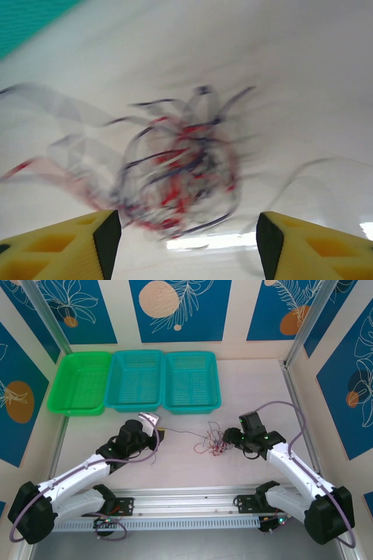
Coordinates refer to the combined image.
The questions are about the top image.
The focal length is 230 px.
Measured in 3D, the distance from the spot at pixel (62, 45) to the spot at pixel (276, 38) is 0.204 metres.
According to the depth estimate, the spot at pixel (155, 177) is 0.199 metres from the camera.
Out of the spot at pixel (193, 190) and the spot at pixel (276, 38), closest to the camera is the spot at pixel (276, 38).
